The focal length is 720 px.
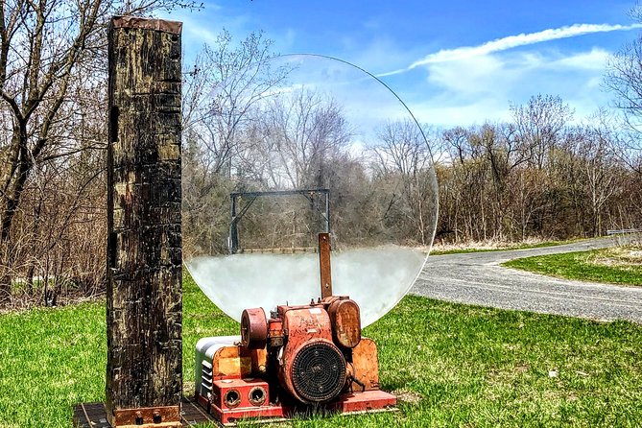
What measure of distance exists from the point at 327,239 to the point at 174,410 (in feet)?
4.92

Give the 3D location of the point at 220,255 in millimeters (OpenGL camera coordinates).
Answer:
(-700, -290, -4984)

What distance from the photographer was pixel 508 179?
144 ft

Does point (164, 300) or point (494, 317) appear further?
point (494, 317)

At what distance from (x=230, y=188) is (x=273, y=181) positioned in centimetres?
30

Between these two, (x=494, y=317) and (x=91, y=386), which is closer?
(x=91, y=386)

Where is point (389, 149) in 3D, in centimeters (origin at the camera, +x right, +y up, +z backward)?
(48, 46, -507)

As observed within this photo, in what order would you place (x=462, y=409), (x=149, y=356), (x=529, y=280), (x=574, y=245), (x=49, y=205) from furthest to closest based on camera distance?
(x=574, y=245) → (x=529, y=280) → (x=49, y=205) → (x=462, y=409) → (x=149, y=356)

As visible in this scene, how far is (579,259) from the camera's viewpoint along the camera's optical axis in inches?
900

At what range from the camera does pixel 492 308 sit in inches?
460

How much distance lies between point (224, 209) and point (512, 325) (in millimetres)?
5792

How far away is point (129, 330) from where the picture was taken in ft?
13.2

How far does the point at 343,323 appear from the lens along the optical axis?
457cm

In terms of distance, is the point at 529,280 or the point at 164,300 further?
the point at 529,280

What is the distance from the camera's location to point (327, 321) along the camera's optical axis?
4.55 meters

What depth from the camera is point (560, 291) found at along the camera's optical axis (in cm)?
1512

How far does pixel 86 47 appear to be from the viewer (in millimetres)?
13320

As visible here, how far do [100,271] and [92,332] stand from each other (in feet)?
15.7

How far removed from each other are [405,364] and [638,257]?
54.2 feet

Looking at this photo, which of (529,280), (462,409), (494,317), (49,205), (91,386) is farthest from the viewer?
(529,280)

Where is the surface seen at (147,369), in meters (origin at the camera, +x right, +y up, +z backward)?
(-0.98, -0.88, -4.07)

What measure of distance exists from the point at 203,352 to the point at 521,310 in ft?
24.8

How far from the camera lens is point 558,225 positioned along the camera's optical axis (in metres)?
44.7
